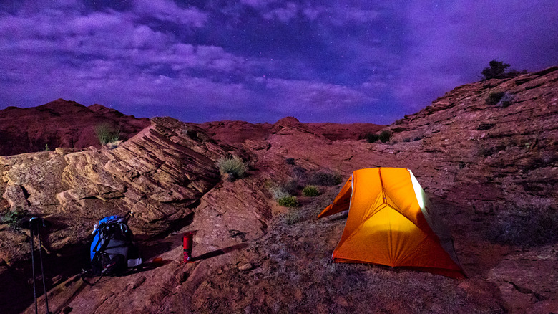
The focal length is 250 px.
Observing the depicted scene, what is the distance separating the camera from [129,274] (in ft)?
17.9

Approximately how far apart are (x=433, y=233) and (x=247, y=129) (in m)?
21.7

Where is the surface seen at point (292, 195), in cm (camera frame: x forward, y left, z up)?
(1058, -60, -165)

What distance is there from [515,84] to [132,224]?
59.0ft

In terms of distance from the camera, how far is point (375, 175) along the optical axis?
6.25 metres

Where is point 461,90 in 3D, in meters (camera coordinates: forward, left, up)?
(17.78, -13.24, 4.79)

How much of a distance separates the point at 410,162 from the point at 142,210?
12457mm

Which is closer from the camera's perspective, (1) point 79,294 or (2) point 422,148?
(1) point 79,294

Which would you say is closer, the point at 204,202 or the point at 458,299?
the point at 458,299

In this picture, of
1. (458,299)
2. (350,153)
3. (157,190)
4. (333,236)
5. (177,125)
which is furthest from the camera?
(350,153)

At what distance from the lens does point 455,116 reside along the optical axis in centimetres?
1427

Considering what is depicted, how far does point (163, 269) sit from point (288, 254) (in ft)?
9.65

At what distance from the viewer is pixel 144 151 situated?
392 inches

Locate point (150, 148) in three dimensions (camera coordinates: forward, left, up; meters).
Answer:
(10.35, 5.42, 0.38)

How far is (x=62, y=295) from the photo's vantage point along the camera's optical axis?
195 inches

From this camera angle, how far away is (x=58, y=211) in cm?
654

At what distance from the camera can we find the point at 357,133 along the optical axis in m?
30.2

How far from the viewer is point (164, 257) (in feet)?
20.3

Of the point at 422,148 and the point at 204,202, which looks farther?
the point at 422,148

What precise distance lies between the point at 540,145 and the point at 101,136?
18.4m

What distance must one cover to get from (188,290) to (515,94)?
1562 centimetres

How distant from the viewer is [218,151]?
12.8 meters

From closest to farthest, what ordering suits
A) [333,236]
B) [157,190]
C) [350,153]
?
[333,236] < [157,190] < [350,153]
